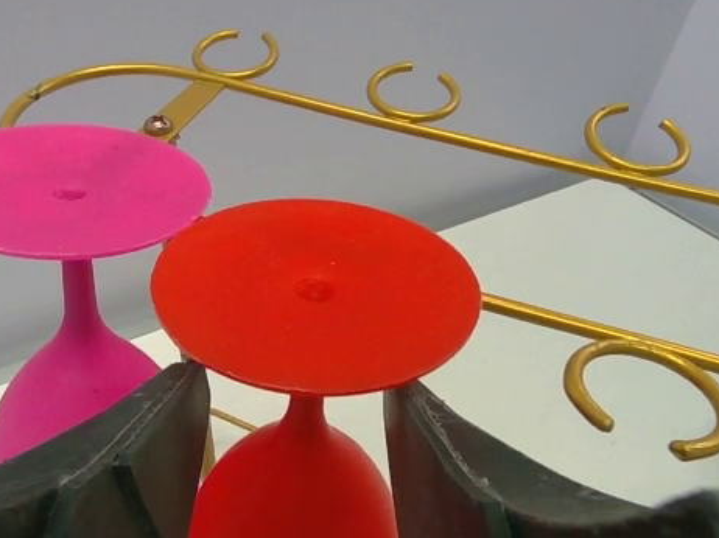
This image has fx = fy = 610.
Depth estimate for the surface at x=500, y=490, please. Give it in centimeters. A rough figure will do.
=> Approximately 7 centimeters.
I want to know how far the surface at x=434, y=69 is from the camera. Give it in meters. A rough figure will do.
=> Approximately 0.64 meters.
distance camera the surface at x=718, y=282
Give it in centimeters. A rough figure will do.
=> Approximately 75 centimeters.
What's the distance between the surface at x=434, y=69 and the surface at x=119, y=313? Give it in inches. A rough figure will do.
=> Approximately 16 inches.
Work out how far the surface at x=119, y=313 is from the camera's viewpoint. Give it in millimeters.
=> Approximately 579 millimeters.
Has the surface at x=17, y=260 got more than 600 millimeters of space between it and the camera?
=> No.
